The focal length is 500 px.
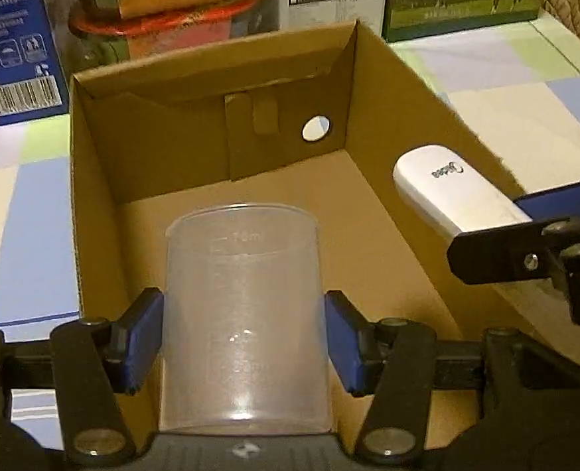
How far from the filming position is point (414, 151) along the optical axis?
7.74 inches

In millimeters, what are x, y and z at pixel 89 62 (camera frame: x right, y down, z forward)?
(-197, -169, 440)

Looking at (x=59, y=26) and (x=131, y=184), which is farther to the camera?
(x=59, y=26)

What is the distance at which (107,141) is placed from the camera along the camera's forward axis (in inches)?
13.28

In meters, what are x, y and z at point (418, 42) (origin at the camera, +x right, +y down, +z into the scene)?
(0.161, -0.231, 0.559)

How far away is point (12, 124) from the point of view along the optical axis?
1.489 feet

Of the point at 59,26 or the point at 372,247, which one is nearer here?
the point at 372,247

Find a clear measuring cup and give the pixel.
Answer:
[244, 317]

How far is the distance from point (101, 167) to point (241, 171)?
0.114 metres

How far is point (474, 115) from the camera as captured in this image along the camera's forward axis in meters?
0.476

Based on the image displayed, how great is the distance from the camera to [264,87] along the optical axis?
34.8 centimetres

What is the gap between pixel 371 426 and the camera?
0.225 feet

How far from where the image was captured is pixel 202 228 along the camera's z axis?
0.155 meters

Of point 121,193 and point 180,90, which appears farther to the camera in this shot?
point 121,193

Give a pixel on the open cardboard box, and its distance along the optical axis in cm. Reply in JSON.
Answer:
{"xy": [397, 78], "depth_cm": 31.5}

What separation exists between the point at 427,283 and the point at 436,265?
18 millimetres

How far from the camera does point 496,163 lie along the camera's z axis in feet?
0.801

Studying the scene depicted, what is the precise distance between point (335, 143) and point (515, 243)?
292 millimetres
